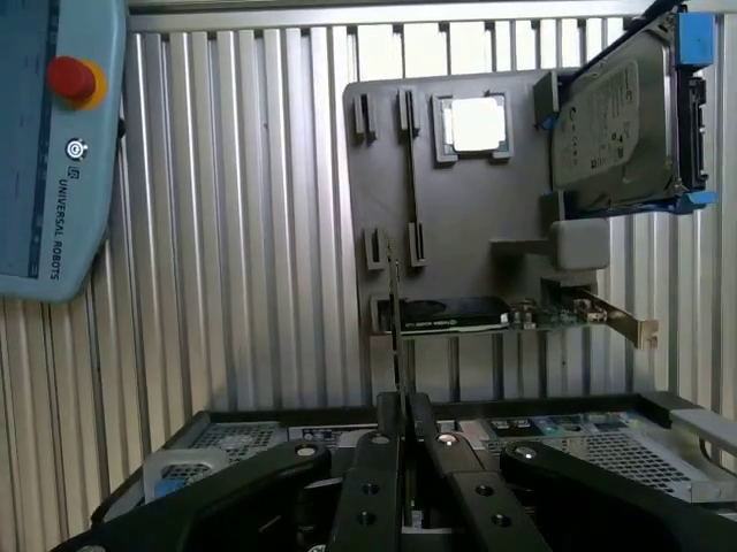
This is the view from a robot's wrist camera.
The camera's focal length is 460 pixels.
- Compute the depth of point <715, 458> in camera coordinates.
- approx. 12.2 inches
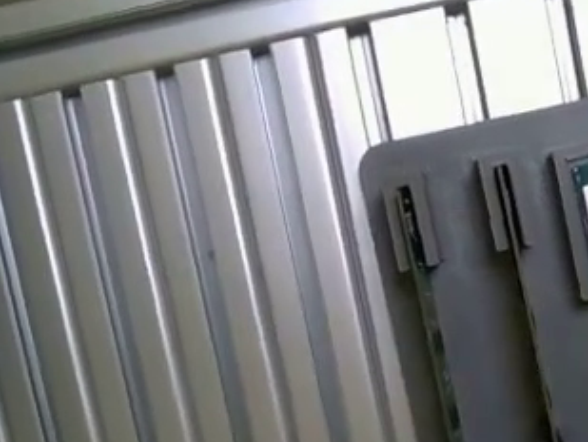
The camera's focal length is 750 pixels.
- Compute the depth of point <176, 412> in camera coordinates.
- approx. 12.6 inches
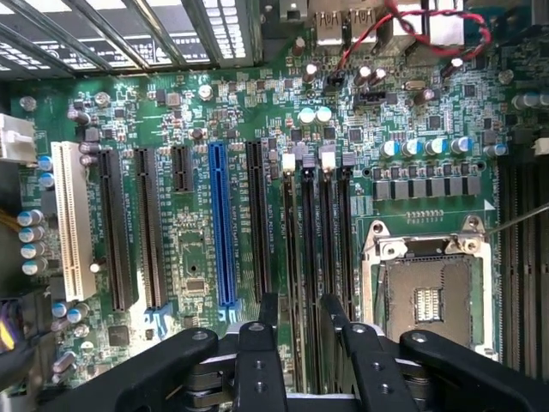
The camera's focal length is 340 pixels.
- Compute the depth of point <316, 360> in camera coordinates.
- approx. 7.7 inches
